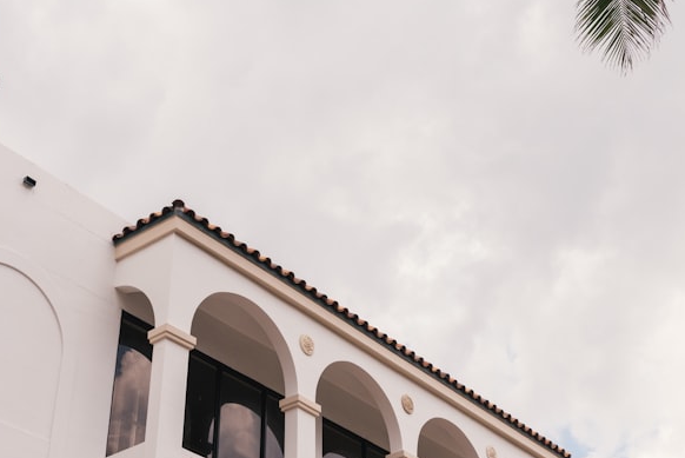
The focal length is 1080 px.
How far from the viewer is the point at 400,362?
1592cm

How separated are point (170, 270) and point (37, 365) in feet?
6.18

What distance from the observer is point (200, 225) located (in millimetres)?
13432

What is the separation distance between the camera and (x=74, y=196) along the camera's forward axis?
13.5m

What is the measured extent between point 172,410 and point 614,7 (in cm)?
669

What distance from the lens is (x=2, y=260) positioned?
1215 cm

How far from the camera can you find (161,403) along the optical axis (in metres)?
11.9

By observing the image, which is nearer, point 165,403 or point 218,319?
point 165,403

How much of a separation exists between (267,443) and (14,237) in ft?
15.5

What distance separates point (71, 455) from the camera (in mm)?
11970

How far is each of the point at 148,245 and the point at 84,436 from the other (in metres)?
2.49

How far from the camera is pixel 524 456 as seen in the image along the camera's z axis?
18.2 metres

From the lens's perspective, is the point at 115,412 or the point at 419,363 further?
the point at 419,363

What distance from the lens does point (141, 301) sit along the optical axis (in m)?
13.7

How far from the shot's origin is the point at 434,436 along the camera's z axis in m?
17.8

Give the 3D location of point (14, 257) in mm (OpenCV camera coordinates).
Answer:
(-3726, 324, 12304)

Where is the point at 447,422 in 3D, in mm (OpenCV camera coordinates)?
(1633, 2993, 16607)

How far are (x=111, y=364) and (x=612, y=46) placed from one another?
6.94m

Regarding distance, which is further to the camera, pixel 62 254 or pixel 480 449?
pixel 480 449

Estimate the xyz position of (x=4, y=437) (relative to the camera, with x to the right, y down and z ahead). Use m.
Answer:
(-3.57, 2.20, 11.35)

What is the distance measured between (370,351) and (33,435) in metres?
5.37
